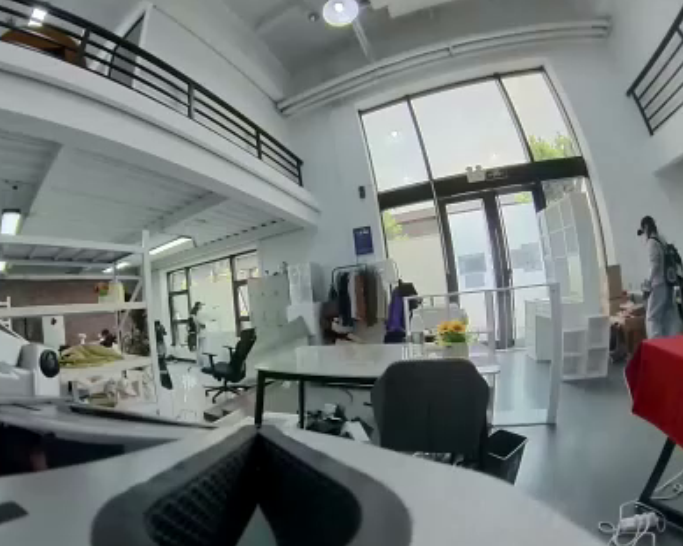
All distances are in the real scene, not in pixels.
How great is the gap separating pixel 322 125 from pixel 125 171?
3.823 meters

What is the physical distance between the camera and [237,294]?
5447mm

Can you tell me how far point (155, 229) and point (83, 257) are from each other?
2.166m

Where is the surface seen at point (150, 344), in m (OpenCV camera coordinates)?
(-1.360, 0.522, 1.531)

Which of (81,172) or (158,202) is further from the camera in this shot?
(158,202)

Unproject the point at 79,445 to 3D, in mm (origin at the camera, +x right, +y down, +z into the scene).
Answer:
(-90, 64, 53)

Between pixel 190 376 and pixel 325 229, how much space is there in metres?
3.888

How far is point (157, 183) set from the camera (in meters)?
2.492

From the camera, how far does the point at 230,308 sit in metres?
5.459

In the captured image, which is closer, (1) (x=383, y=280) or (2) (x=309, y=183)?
(1) (x=383, y=280)

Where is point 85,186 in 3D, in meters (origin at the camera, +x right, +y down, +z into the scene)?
(-2.653, -1.036, 1.932)

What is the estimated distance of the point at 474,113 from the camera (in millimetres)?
4321

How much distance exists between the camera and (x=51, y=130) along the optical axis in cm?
98.2

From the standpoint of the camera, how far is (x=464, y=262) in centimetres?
434.5

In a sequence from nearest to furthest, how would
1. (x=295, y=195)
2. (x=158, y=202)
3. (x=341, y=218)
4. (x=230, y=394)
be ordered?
(x=158, y=202) < (x=230, y=394) < (x=295, y=195) < (x=341, y=218)

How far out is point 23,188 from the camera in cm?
145.4

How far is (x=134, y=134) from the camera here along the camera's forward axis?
158.1 cm

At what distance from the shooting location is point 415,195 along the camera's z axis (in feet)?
15.024

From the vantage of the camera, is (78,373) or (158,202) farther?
(158,202)

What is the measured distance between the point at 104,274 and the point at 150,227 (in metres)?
2.449

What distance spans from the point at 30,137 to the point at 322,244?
13.902 feet

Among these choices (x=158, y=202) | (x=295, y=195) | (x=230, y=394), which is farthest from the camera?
(x=295, y=195)

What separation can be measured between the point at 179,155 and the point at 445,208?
394.7cm
